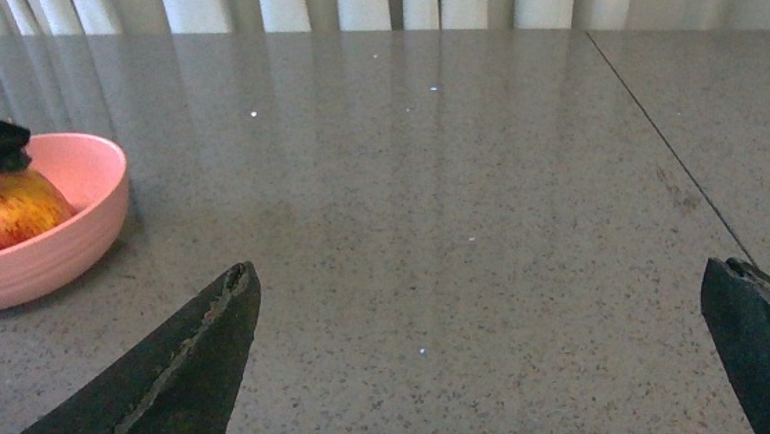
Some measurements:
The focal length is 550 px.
Operator: For the next grasp on the apple, shift left or shift right?
Robot: left
Operator: How much farther forward along the gripper's axis is the apple than the fingertips (inches)? Leave out the unit.
Robot: 6.4
Operator: What lateral correction lines the TCP up with the deep round pink bowl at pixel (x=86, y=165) (inches)?
Robot: left 9.1
Operator: If we only count the gripper's forward direction, how far is the deep round pink bowl from the fingertips (inches)? Leave out the unit.
Robot: 9.2
